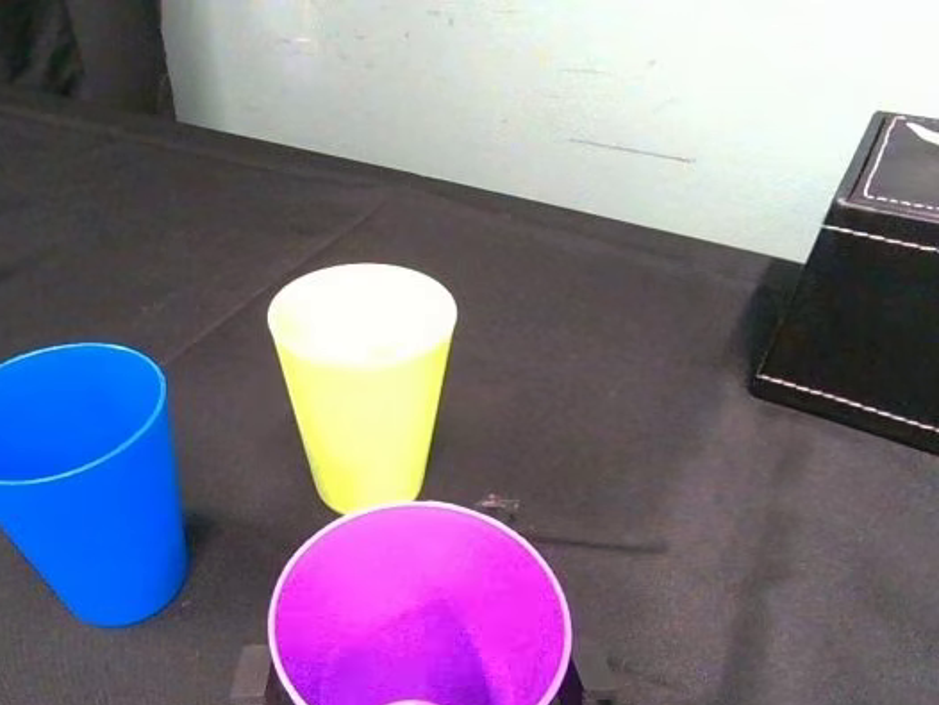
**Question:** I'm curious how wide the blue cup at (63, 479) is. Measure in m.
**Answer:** 0.059 metres.

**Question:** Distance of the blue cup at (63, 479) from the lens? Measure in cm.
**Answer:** 18.1 centimetres.

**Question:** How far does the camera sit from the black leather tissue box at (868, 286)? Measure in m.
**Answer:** 0.275 metres.

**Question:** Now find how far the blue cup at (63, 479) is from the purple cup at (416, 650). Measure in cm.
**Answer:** 10.3 centimetres.

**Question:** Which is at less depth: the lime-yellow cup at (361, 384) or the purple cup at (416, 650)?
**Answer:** The purple cup.

